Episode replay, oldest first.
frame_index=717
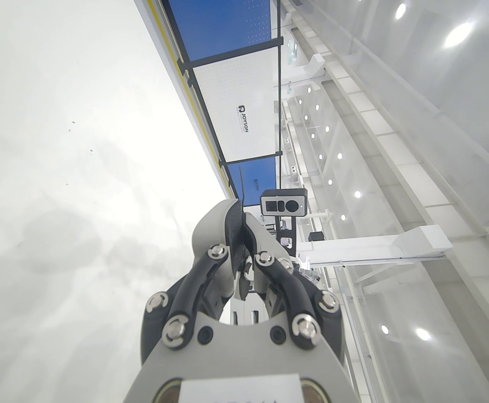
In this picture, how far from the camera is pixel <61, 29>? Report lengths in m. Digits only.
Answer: 0.16
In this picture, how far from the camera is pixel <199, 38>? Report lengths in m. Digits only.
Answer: 1.65
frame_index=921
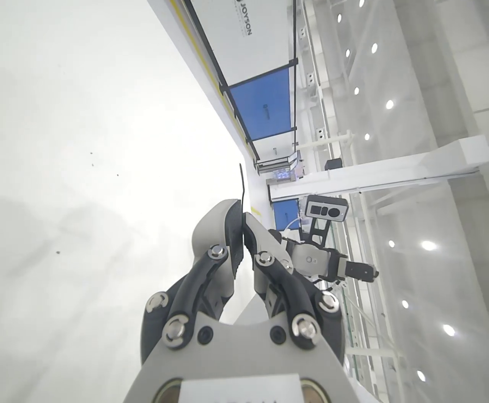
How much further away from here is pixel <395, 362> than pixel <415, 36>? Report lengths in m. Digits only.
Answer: 1.07
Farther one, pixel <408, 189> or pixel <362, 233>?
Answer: pixel <362, 233>
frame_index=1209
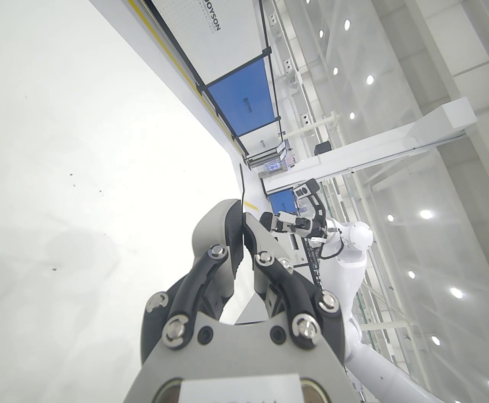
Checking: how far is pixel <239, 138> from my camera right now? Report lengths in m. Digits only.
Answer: 3.35
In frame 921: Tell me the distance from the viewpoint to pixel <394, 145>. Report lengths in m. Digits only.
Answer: 3.35
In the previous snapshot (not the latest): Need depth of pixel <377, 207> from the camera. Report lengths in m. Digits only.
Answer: 4.15
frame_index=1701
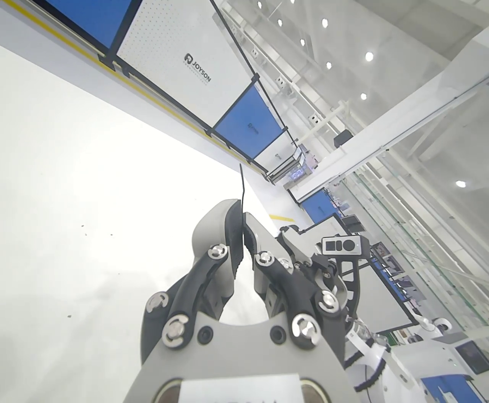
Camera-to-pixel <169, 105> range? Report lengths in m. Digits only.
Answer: 2.12
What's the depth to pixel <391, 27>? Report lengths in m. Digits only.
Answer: 2.51
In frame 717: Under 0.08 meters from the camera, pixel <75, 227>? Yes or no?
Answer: No.
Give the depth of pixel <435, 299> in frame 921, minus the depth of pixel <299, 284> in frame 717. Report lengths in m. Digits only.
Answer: 2.80
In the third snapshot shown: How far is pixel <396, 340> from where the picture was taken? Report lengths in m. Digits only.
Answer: 4.04
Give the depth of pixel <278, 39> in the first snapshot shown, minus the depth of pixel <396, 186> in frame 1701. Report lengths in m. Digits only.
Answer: -2.40
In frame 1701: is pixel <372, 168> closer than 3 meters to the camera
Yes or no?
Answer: No.
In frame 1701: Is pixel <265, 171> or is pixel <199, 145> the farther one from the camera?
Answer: pixel <265, 171>
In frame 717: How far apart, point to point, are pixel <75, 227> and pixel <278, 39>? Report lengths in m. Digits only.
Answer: 2.26
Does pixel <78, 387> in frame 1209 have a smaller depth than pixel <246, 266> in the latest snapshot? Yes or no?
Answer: Yes.
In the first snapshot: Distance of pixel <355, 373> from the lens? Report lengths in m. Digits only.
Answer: 3.54
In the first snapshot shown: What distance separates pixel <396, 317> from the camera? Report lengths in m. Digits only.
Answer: 3.21
